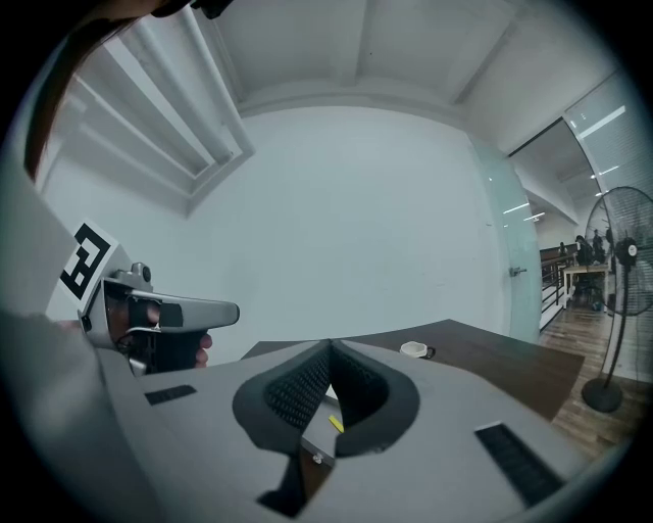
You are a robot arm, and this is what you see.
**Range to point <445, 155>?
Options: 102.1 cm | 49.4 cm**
102.1 cm

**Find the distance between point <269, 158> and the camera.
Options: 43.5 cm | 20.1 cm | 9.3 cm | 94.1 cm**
94.1 cm

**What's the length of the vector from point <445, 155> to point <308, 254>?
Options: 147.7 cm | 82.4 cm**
147.7 cm

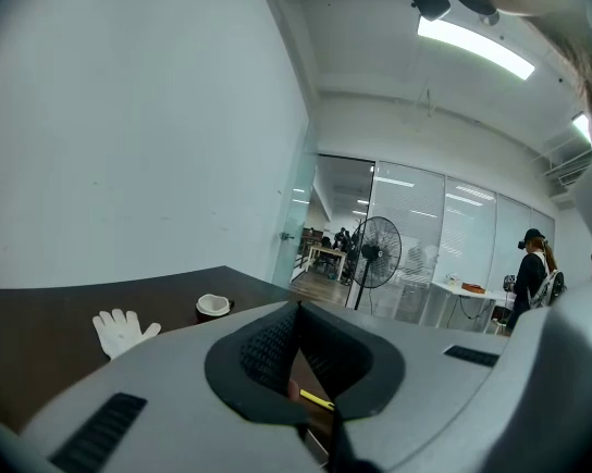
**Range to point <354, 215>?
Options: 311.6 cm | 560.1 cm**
311.6 cm

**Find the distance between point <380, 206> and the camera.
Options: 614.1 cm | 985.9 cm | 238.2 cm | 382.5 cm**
238.2 cm

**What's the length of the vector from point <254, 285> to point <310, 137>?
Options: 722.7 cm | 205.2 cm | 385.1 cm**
205.2 cm

